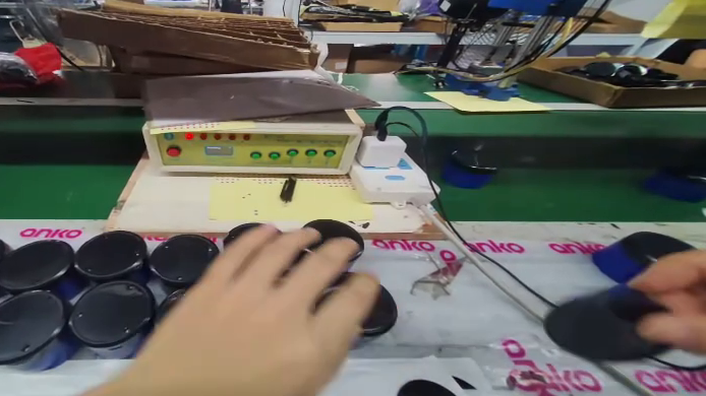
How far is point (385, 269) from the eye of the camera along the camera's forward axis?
36.2cm

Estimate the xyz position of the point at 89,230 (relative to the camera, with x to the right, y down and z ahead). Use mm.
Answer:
(-289, 56, 297)

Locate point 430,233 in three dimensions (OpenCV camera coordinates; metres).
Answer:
(0.077, 0.047, 0.406)

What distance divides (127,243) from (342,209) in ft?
0.779

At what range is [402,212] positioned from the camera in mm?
416

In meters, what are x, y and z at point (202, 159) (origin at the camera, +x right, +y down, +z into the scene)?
(-0.184, -0.062, 0.364)

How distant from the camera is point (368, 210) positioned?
0.407 m

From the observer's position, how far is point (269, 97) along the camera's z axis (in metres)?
0.399

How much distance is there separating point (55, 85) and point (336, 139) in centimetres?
78.7

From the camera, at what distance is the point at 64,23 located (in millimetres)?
369

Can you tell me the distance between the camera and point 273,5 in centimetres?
152.8

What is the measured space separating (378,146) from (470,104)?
1.644 ft

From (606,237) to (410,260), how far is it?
0.824 ft

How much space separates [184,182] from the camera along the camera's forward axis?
36.9 cm

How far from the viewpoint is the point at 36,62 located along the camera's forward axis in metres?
0.541

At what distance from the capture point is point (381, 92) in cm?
172.2

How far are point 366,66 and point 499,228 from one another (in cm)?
249.4

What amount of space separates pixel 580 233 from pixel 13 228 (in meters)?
0.649
